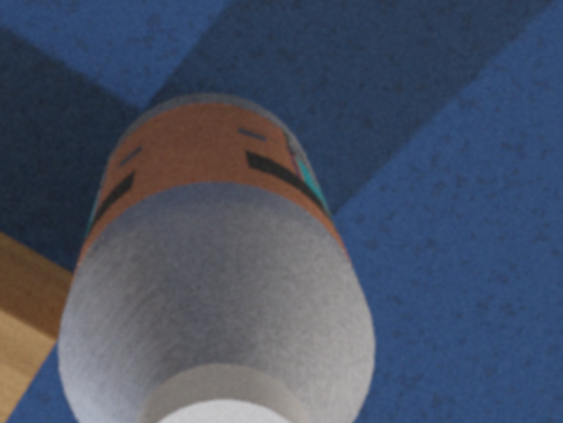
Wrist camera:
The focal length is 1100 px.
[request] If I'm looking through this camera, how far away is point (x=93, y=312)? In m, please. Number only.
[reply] 0.201
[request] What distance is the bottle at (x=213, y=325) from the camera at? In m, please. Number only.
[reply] 0.186
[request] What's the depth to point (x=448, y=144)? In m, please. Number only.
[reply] 0.324
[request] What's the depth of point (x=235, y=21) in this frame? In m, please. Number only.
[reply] 0.308
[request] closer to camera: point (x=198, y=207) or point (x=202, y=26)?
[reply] point (x=198, y=207)
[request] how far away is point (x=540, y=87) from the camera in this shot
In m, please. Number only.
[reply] 0.321
